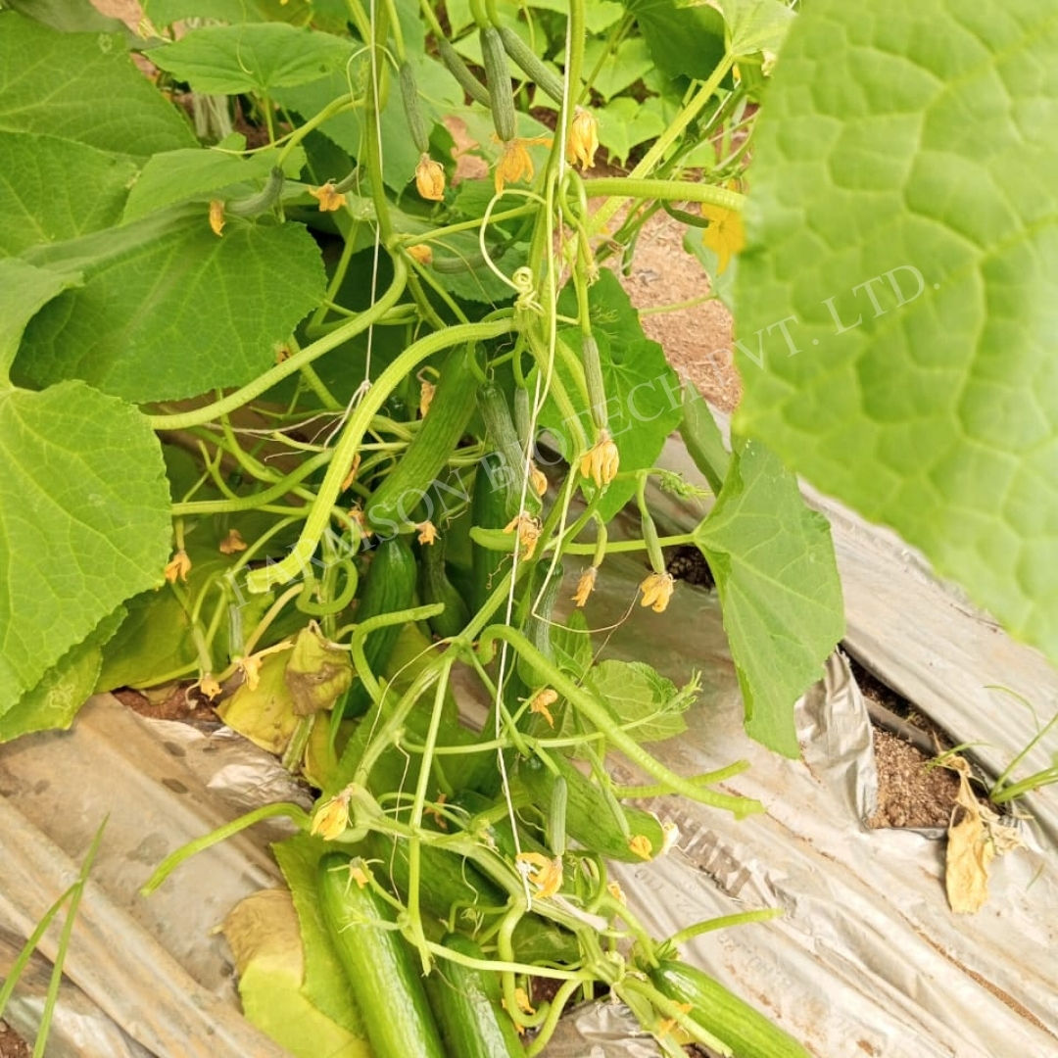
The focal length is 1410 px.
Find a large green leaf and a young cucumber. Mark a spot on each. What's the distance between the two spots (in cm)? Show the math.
Large green leaf: pixel (772, 590), depth ~ 103.4 cm
Young cucumber: pixel (425, 451), depth ~ 97.7 cm
Offset in the image plane ~ 26.8 cm
Depth offset = 103.4 - 97.7 = 5.7 cm
Distance = sqrt(offset in the image plane**2 + depth offset**2) = sqrt(26.8**2 + 5.7**2) = 27.4 cm
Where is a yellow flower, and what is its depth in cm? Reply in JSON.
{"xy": [723, 234], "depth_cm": 85.0}
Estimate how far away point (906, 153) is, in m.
0.560
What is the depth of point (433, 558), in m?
1.090
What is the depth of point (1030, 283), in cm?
55.3
